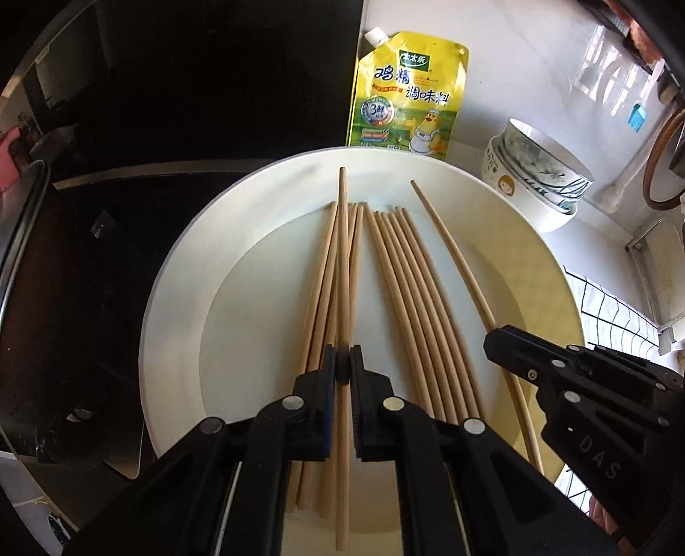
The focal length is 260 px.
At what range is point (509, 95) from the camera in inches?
8.16

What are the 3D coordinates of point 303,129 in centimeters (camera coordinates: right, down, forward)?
(-3.9, -16.0, 23.1)

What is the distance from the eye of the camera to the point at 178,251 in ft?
0.43

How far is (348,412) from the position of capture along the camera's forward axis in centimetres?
12.1

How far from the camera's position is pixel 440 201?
0.682 feet

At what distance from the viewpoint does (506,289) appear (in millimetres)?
204

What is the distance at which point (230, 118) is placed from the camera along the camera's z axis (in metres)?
0.22

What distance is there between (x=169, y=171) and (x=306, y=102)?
208 millimetres

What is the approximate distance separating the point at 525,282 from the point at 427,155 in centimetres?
19.2

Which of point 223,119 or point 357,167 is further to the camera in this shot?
point 223,119

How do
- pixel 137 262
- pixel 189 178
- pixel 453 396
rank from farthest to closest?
pixel 189 178 > pixel 137 262 > pixel 453 396

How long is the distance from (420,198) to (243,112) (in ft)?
0.65

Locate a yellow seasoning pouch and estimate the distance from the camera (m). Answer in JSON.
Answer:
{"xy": [407, 99], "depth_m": 0.234}

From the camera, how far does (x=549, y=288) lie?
16.4 centimetres

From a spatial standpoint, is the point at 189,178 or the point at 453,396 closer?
the point at 453,396

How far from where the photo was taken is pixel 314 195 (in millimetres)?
201

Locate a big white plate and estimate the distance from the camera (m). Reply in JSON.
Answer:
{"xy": [180, 265], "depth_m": 0.133}

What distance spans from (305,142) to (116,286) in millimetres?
227

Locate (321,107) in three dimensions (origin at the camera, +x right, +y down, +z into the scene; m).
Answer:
(-0.020, -0.170, 0.206)
